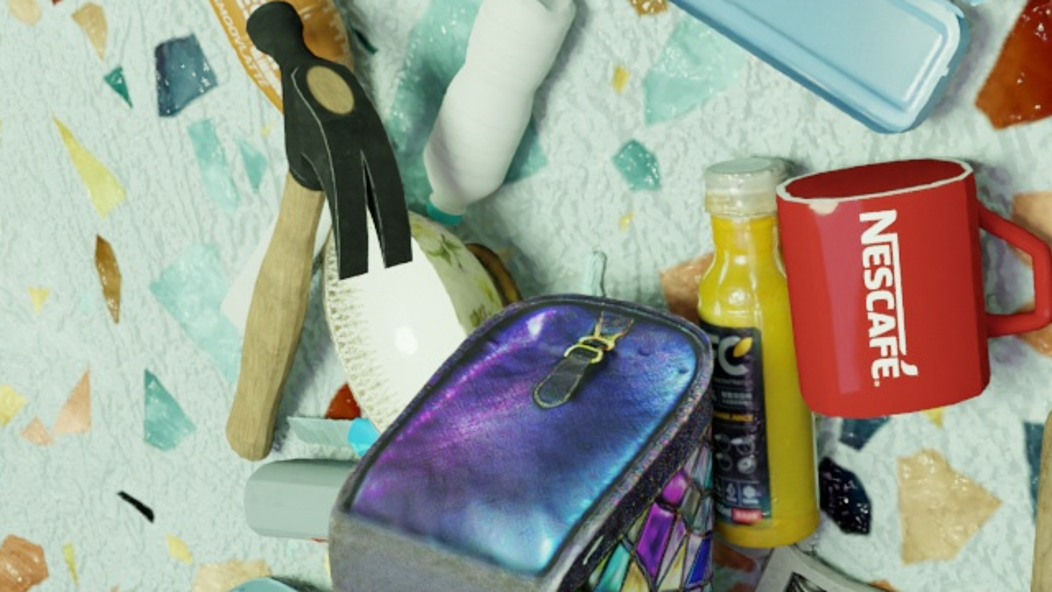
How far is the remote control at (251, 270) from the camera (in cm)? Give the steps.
Edge pixels: (322, 238), (237, 330)
Actual size across the line of sight ≈ 7.4 cm
Size in the image = √((322 − 237)² + (330 − 238)²) = 125 px
Focal length ≈ 1510 px
Distance = focal length × actual size / size in the image = 1510 × 7.4 / 125 = 89.4 cm
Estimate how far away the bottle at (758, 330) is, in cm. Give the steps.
Edge pixels: (736, 160), (771, 549)
Actual size across the line of sight ≈ 18.9 cm
Size in the image = √((771 − 736)² + (549 − 160)²) = 391 px
Distance = focal length × actual size / size in the image = 1510 × 18.9 / 391 = 73.0 cm
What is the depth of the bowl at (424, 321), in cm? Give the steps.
Edge pixels: (478, 256), (349, 391)
Actual size across the line of sight ≈ 9.9 cm
Size in the image = √((478 − 349)² + (391 − 256)²) = 187 px
Distance = focal length × actual size / size in the image = 1510 × 9.9 / 187 = 79.9 cm
